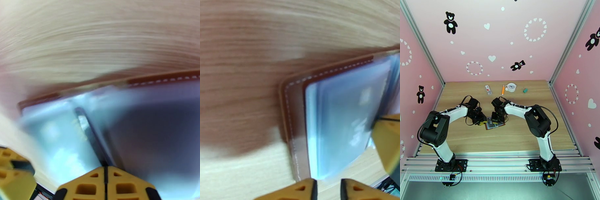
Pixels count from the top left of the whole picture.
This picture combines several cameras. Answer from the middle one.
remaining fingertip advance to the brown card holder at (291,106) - 0.7 inches.
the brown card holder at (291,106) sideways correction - 0.8 inches left.
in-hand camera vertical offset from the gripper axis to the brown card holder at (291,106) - 1.6 inches up.
